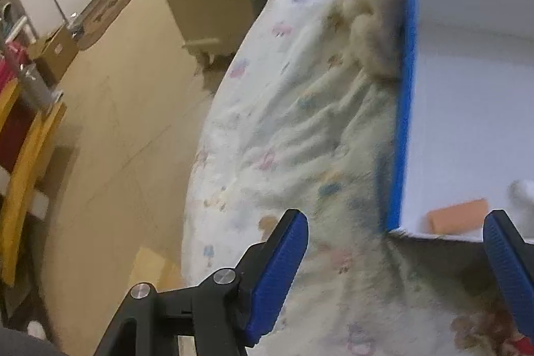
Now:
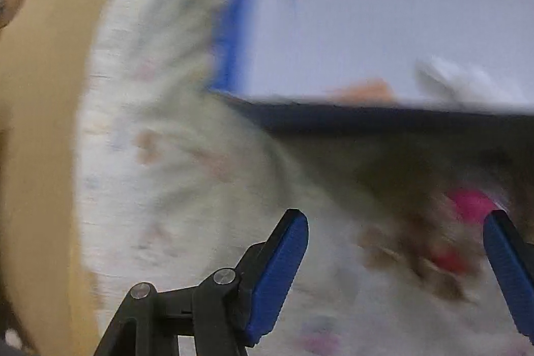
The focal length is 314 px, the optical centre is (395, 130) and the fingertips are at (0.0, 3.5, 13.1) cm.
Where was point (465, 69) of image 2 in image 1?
out of view
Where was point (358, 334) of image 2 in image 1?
out of view
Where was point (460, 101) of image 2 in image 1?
out of view
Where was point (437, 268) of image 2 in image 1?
[515, 351]
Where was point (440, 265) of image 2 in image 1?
[518, 348]
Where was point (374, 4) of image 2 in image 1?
[477, 131]
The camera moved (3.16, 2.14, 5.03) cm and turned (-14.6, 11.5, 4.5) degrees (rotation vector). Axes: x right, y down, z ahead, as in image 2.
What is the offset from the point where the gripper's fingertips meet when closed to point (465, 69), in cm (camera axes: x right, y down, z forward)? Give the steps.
Same point in image 1: out of view, so can't triangulate
Estimated depth ~ 23.4 cm
Right of the camera ~ 5.4 cm
Down from the camera ~ -4.6 cm
Offset = (right, down, depth) - fingertips = (5.4, -4.6, 23.4) - (0.0, 3.5, 13.1) = (5.4, -8.1, 10.3) cm
Is that point where the fingertips would close? no
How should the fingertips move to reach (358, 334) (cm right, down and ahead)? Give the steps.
Same point in image 1: out of view, so can't triangulate
Estimated depth ~ 15.9 cm
Right of the camera ~ -2.2 cm
Down from the camera ~ 12.3 cm
Offset = (right, down, depth) - fingertips = (-2.2, 12.3, 15.9) - (0.0, 3.5, 13.1) = (-2.2, 8.8, 2.8) cm
Is that point where the fingertips would close? no
